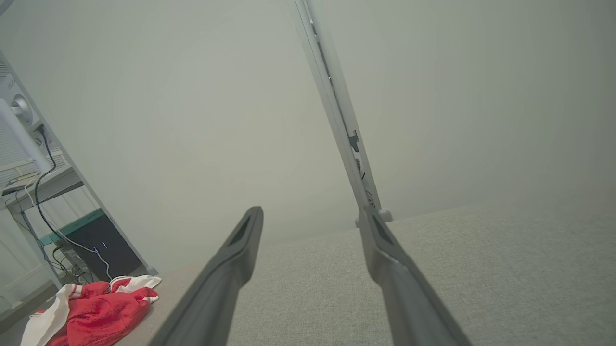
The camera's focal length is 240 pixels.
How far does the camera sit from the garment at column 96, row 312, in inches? Approximately 15.3 in.
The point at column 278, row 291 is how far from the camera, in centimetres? 34.9 cm.
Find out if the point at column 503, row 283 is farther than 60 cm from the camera No
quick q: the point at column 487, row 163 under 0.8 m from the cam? Yes
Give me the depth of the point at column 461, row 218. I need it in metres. About 0.369 m.
